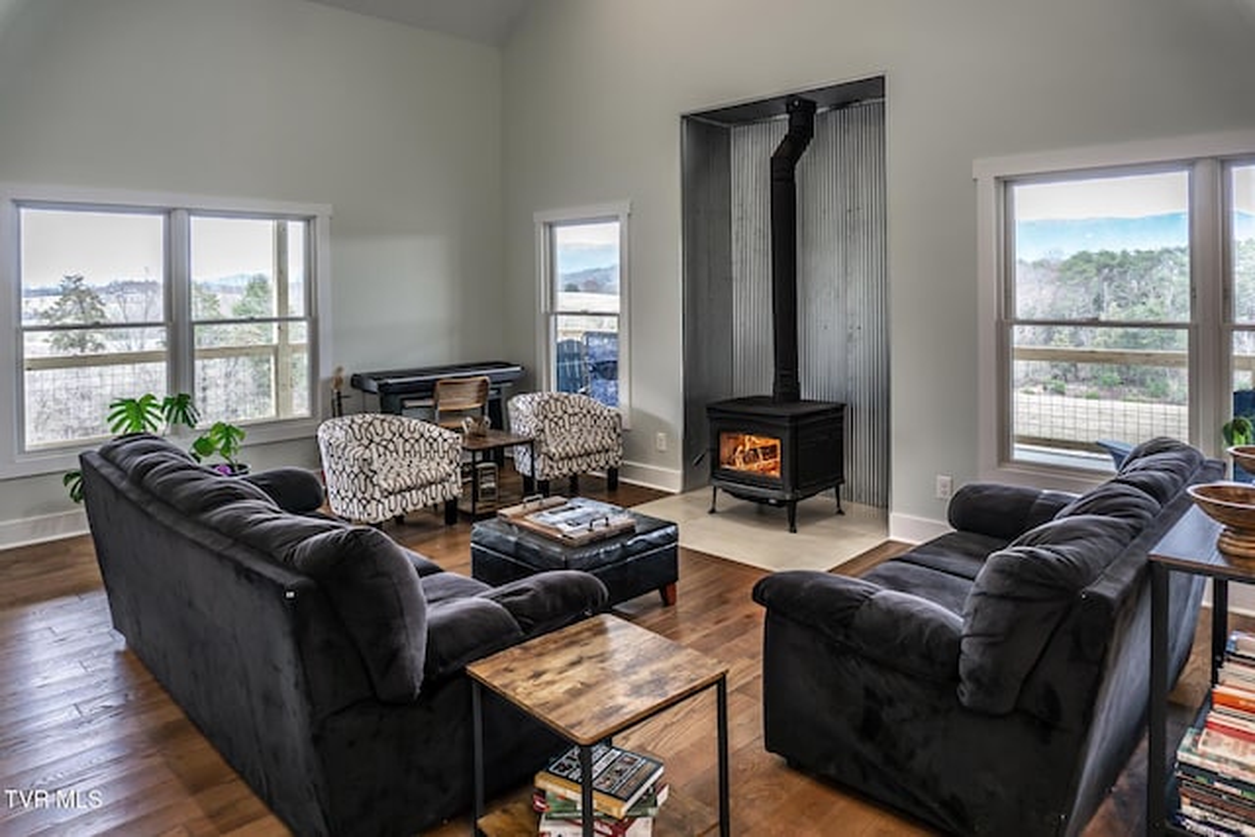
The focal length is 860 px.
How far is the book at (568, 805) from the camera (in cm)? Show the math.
Edge pixels: (532, 805), (666, 801)
Real size ≈ 32.0 cm
Size in pixels = √((666 − 532)² + (805 − 801)²) = 134 px
Distance = focal length × real size ÷ size in pixels = 860 × 32.0 ÷ 134 = 205.4 cm
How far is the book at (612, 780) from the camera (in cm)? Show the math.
Edge pixels: (535, 777), (656, 800)
Real size ≈ 30.0 cm
Size in pixels = √((656 − 535)² + (800 − 777)²) = 123 px
Distance = focal length × real size ÷ size in pixels = 860 × 30.0 ÷ 123 = 209.8 cm
